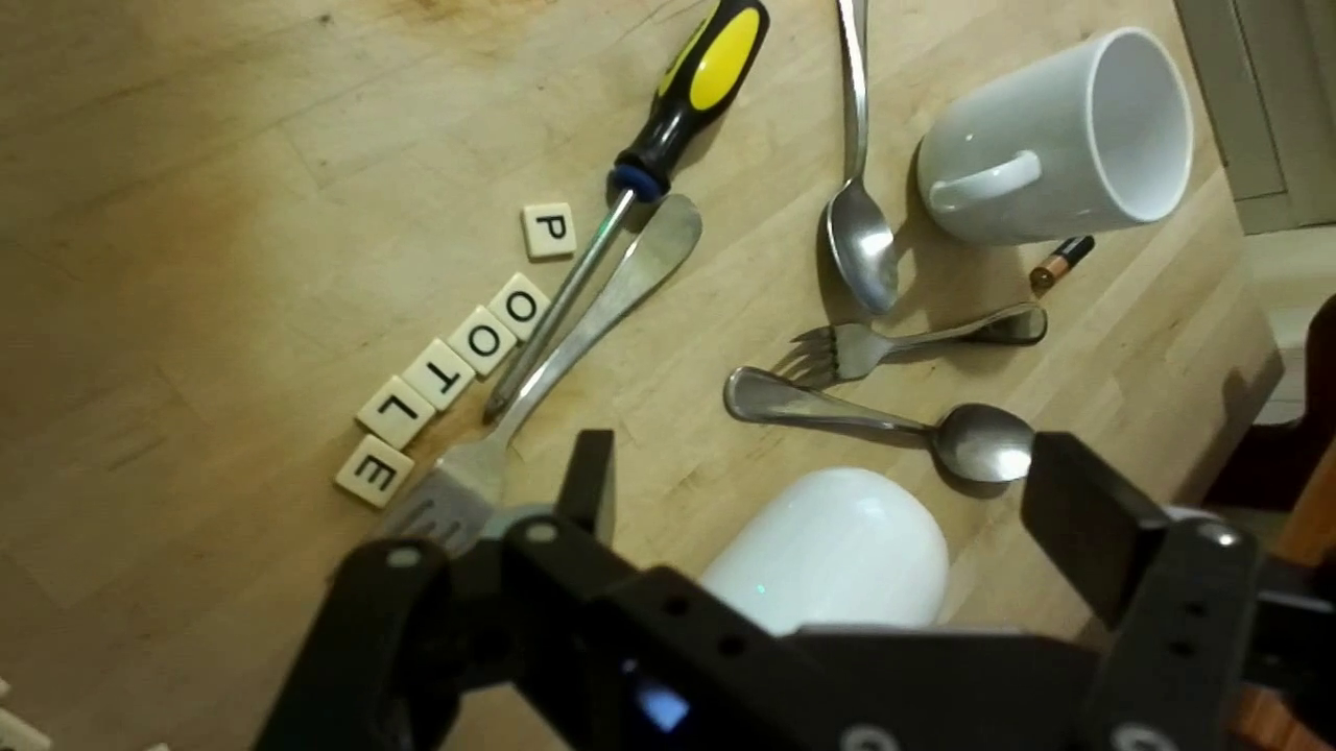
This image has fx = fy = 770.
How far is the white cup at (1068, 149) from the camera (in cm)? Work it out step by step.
Physical size ≈ 12.5 cm
Edge pixels: (924, 201), (1189, 106)
Apparent size = √((1189 - 924)² + (201 - 106)²) = 282 px
Distance from the camera = focal length · physical size / apparent size = 770 · 12.5 / 282 = 34.1 cm
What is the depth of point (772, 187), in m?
0.34
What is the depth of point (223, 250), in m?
0.23
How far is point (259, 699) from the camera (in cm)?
23.7
